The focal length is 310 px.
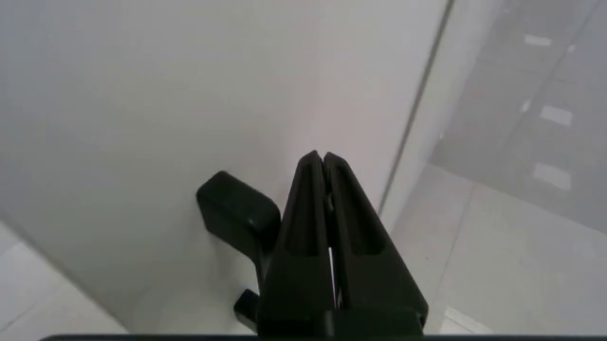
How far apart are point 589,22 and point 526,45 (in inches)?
4.36

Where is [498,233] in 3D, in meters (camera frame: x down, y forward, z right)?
(0.176, 0.824, 0.528)

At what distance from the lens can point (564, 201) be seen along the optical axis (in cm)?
87.0

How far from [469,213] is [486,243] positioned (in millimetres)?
99

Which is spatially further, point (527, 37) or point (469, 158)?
point (469, 158)

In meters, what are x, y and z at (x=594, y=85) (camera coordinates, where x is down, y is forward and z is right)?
(-0.196, 0.712, 0.683)

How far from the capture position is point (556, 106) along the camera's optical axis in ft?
2.528

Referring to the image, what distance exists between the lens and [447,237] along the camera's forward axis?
82.1 cm

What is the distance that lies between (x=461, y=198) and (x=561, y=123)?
0.311 metres

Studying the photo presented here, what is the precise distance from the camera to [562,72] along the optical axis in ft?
2.384

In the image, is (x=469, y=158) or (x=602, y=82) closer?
(x=602, y=82)

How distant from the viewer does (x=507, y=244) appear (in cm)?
79.9

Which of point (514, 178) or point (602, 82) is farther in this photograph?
point (514, 178)

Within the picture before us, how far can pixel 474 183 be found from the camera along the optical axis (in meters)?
0.950

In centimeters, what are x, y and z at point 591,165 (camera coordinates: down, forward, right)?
(-0.9, 80.7, 76.8)

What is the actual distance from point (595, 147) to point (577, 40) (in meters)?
0.290

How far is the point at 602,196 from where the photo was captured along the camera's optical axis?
2.733ft

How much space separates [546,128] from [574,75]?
0.142 metres

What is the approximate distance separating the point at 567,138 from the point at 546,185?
0.516ft

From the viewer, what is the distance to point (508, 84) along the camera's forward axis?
0.791m

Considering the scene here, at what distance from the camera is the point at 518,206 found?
0.886 metres
